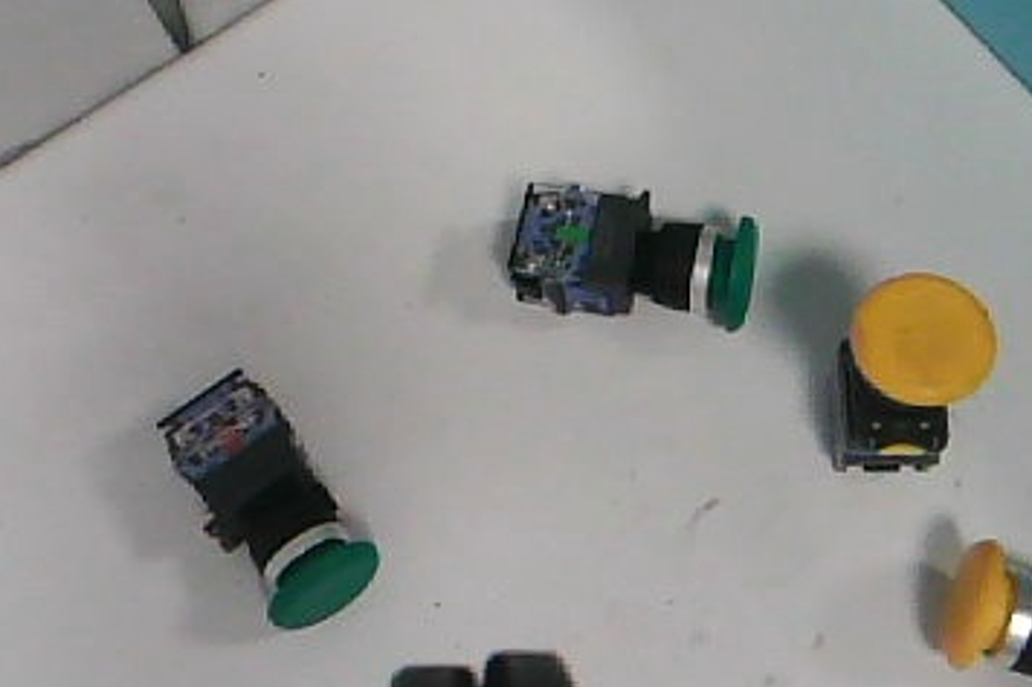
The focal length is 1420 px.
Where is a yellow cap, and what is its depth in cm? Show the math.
Pixel: (926, 343)
Edge pixels: (850, 339), (995, 339)
Size in pixels = 995 − 850 = 145 px
Actual size ≈ 3.8 cm
Distance from the camera = focal length × actual size ÷ size in pixels = 1420 × 3.8 ÷ 145 = 37.2 cm
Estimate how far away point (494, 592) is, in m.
0.446
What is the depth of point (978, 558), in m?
0.420
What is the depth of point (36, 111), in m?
0.496
